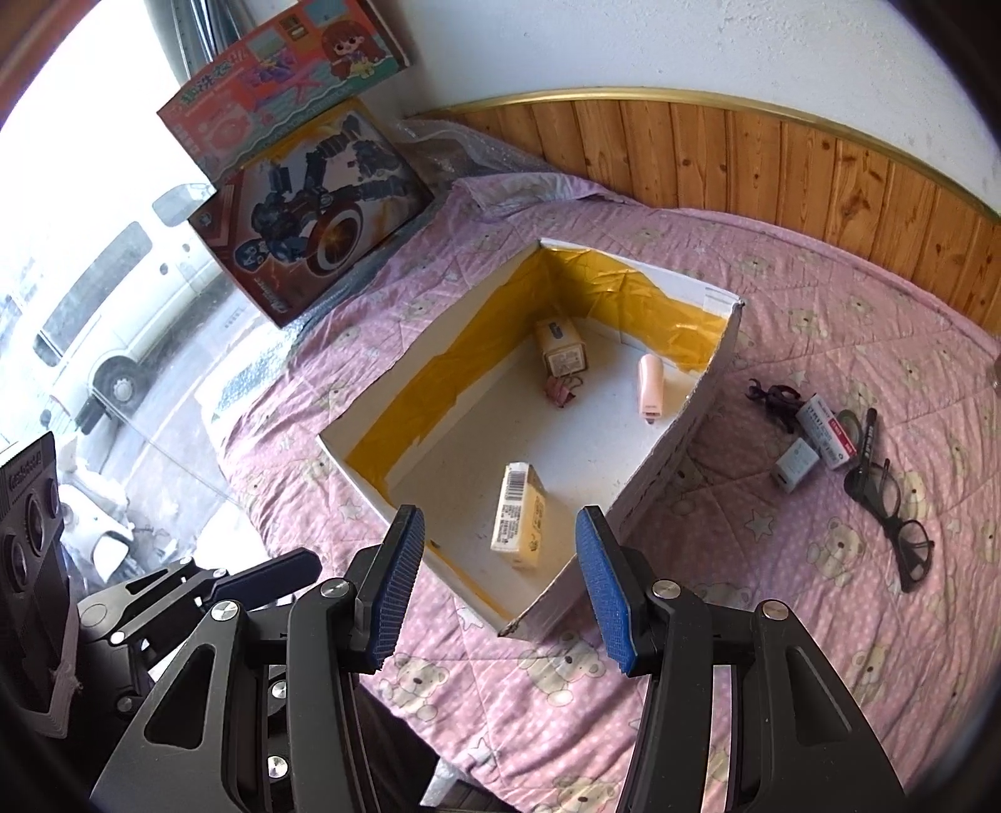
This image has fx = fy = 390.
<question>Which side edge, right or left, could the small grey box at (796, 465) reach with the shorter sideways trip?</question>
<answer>Right</answer>
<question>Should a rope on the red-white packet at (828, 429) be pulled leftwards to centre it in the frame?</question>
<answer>Yes</answer>
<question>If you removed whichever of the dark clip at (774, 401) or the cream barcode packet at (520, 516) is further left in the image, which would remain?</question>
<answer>The dark clip</answer>
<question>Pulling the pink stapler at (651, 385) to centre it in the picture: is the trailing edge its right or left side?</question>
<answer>Right</answer>
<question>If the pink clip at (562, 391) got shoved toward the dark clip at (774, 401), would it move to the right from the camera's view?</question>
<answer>Yes</answer>
